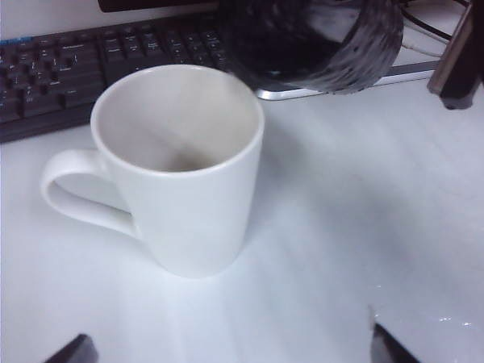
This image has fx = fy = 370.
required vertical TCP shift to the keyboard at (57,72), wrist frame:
1.2 cm up
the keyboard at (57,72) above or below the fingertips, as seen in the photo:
above
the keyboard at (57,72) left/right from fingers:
18.9 cm left
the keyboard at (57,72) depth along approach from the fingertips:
29.3 cm
